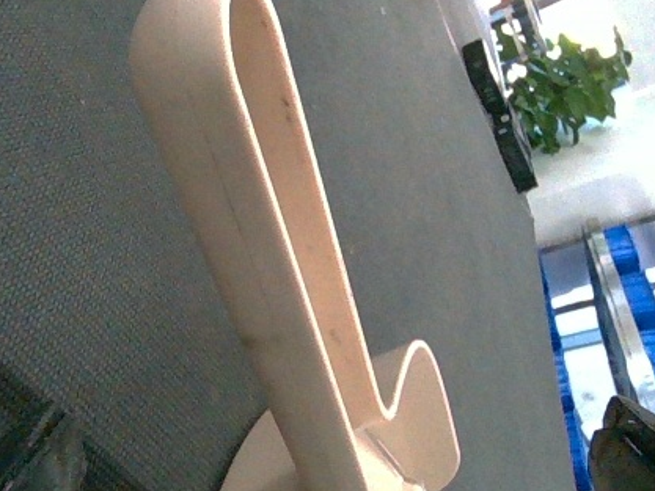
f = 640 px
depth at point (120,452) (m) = 0.162
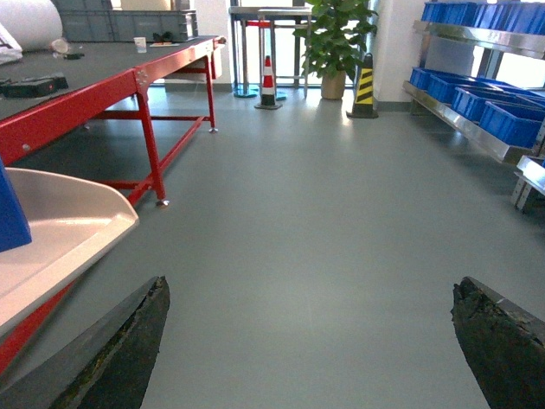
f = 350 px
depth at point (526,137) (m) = 1.990
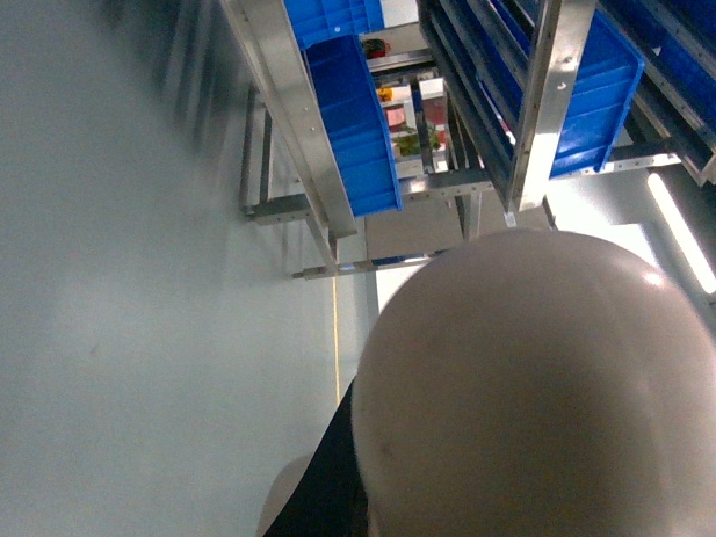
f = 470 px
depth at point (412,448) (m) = 0.078
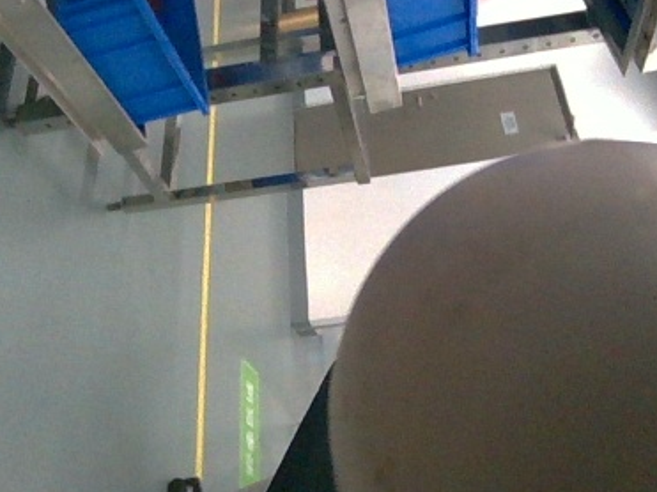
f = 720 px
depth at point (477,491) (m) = 0.071
